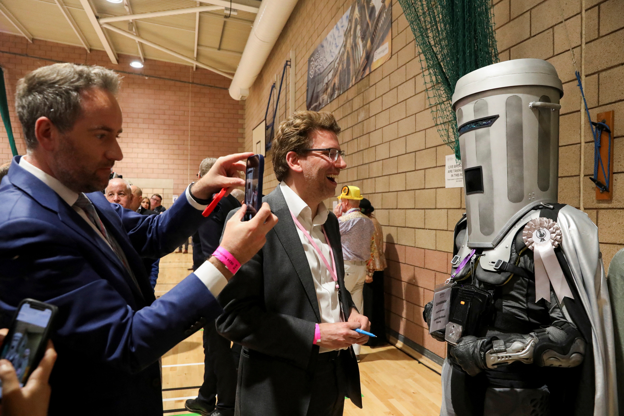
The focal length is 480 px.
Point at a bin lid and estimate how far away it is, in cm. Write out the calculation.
Position in the image: (507, 76)
Endpoints: (455, 85), (556, 70)
Span in the image = √((556 - 455)² + (85 - 70)²) = 102 px
Actual span ≈ 32.3 cm
Depth = focal length × actual span / span in the image = 480 × 32.3 / 102 = 152.0 cm
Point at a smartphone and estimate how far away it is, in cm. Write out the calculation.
Position in the image: (253, 185)
Endpoints: (250, 219), (256, 155)
Span in the image = √((256 - 250)² + (219 - 155)²) = 64 px
Actual span ≈ 15.4 cm
Depth = focal length × actual span / span in the image = 480 × 15.4 / 64 = 115.5 cm
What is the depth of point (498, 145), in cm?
154.8
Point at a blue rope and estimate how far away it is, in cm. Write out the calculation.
Position in the image: (596, 143)
Endpoints: (576, 70), (608, 191)
Span in the image = √((608 - 576)² + (191 - 70)²) = 125 px
Actual span ≈ 51.6 cm
Depth = focal length × actual span / span in the image = 480 × 51.6 / 125 = 198.1 cm
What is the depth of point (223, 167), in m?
1.432
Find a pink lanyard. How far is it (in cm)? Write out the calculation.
Position in the image: (319, 250)
Endpoints: (291, 211), (339, 288)
Span in the image = √((339 - 291)² + (288 - 211)²) = 91 px
Actual span ≈ 29.4 cm
Depth = focal length × actual span / span in the image = 480 × 29.4 / 91 = 155.1 cm
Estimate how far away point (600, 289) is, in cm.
135.7
